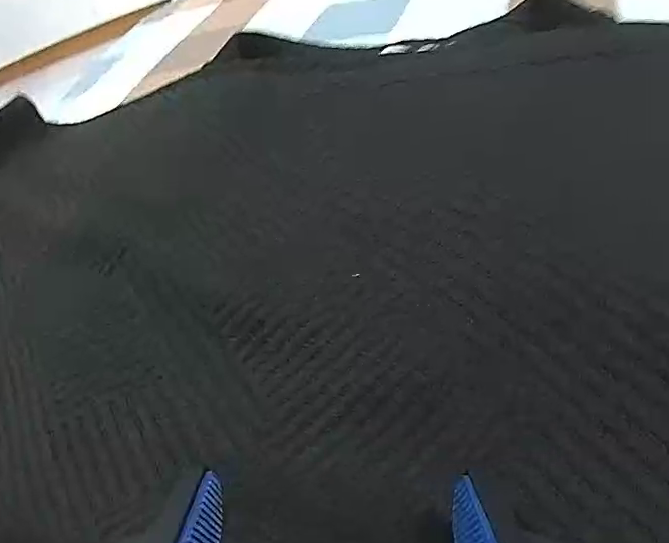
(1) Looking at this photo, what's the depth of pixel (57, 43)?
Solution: 272 cm.
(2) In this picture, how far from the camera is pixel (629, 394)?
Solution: 14 cm.
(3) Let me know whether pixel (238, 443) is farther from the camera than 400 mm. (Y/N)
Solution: N.
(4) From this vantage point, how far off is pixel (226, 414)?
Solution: 17 cm.
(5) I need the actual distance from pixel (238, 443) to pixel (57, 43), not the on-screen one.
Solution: 314 cm.
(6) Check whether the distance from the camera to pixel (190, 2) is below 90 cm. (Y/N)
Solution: Y.
